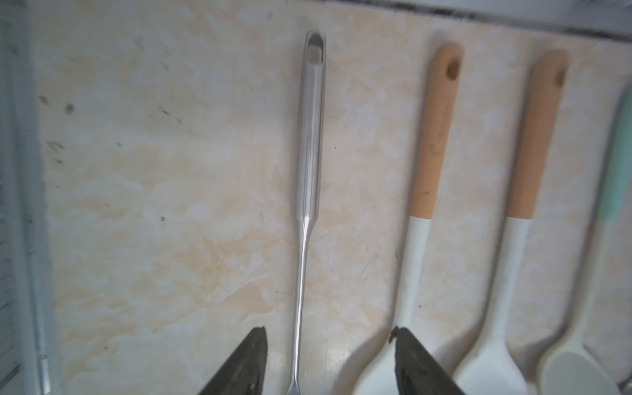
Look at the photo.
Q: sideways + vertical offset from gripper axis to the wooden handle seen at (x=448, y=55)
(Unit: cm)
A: Go 9.2 centimetres to the right and 10.9 centimetres up.
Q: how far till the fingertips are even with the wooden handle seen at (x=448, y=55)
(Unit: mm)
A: Something like 131 millimetres.
